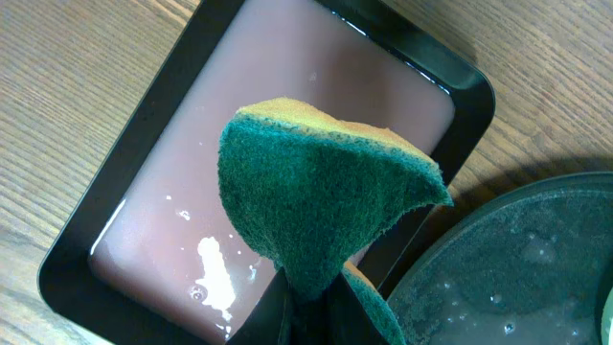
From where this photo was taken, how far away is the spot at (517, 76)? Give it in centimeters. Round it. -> I'd say 23 cm.
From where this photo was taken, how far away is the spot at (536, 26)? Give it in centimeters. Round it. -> I'd say 23 cm.
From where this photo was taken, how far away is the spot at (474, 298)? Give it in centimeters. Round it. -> I'd say 25 cm.
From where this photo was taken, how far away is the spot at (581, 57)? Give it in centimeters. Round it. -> I'd say 23 cm.
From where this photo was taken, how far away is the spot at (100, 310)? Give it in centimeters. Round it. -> I'd say 21 cm.
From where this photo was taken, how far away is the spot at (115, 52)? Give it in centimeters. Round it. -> I'd say 22 cm.
